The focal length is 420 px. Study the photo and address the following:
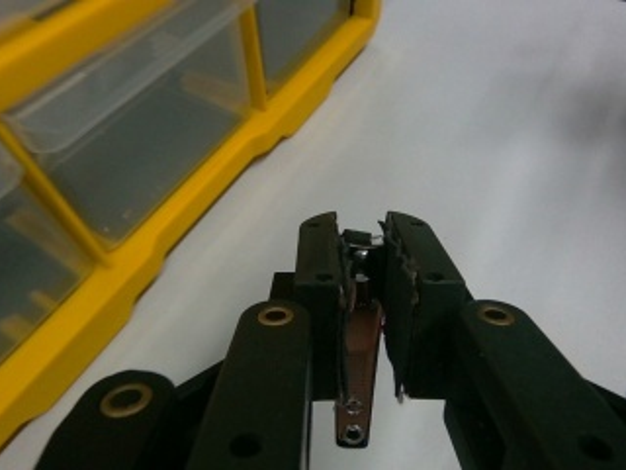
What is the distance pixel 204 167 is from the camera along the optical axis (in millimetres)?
221

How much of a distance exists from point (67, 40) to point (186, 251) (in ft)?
0.38

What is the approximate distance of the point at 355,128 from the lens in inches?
10.68

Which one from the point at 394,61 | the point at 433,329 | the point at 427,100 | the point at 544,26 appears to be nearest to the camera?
the point at 433,329

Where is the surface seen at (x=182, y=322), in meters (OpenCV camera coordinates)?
(-0.060, 0.040, 0.197)

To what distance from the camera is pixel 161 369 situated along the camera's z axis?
185mm

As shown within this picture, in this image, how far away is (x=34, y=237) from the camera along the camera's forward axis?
15.2 cm

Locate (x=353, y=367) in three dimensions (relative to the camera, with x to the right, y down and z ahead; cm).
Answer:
(0.9, 2.9, 9.4)

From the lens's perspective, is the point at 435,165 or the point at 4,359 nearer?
the point at 4,359

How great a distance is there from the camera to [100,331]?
18.3 cm

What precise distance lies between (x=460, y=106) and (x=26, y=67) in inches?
9.67

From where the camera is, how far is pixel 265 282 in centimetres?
20.8

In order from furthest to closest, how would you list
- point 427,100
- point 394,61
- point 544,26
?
point 544,26, point 394,61, point 427,100

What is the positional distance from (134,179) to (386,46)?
0.23 meters

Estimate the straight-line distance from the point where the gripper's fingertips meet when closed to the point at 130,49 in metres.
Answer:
0.11

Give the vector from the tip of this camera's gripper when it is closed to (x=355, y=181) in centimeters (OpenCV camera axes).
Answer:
(1.2, -3.8, 13.3)

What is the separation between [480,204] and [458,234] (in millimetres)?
26

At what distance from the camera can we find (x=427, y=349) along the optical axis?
0.258ft

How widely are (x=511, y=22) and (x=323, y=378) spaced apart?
36.5cm

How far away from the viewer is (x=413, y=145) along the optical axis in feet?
0.86

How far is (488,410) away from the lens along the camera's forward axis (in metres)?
0.06

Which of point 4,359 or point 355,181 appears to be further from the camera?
point 355,181

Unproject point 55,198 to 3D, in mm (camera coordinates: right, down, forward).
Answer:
(-89, -13, 148)

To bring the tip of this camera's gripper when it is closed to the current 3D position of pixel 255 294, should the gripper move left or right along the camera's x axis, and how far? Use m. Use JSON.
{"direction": "left", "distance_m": 0.040}

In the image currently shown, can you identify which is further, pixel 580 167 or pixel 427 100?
pixel 427 100

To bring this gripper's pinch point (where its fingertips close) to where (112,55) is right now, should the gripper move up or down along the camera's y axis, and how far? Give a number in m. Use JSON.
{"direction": "up", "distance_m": 0.066}

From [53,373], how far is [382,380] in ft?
0.44
